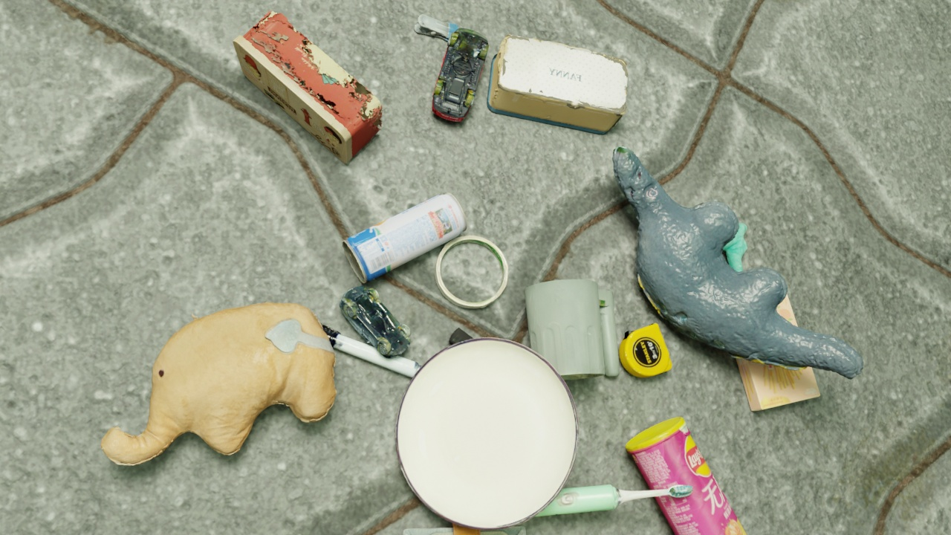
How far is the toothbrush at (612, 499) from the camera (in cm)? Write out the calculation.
Edges: (550, 502), (693, 489)
Actual size parallel to the image plane ≈ 14.9 cm
Size in the image = √((693 - 550)² + (502 - 489)²) = 144 px
Focal length ≈ 680 px
Distance from the camera = focal length × actual size / size in the image = 680 × 14.9 / 144 = 70.4 cm
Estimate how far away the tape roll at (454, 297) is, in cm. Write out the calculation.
Edges: (472, 235), (472, 309)
Actual size parallel to the image plane ≈ 8.7 cm
Size in the image = 309 - 235 = 74 px
Distance from the camera = focal length × actual size / size in the image = 680 × 8.7 / 74 = 79.9 cm
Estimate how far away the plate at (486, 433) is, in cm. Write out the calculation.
Edges: (486, 338), (486, 529)
Actual size parallel to the image plane ≈ 20.0 cm
Size in the image = 529 - 338 = 191 px
Distance from the camera = focal length × actual size / size in the image = 680 × 20.0 / 191 = 71.2 cm
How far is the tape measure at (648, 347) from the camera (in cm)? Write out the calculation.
Edges: (636, 329), (651, 377)
Actual size parallel to the image plane ≈ 5.8 cm
Size in the image = √((651 - 636)² + (377 - 329)²) = 50 px
Distance from the camera = focal length × actual size / size in the image = 680 × 5.8 / 50 = 78.9 cm
